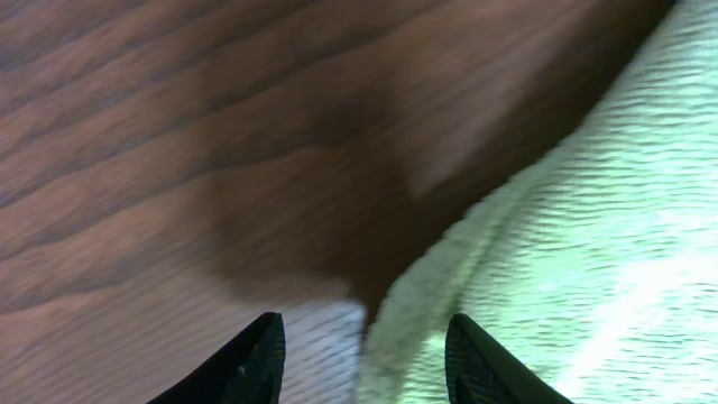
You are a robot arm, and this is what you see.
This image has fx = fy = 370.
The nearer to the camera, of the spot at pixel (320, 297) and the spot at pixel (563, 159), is the spot at pixel (563, 159).
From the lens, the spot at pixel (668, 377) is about 11.1 cm away.
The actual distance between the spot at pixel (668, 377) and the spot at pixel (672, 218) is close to 5.6 cm.
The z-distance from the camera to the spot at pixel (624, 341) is 10.7 cm.
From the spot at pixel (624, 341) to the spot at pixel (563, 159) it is 6.1 cm.
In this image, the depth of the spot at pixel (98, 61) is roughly 10.3 cm.
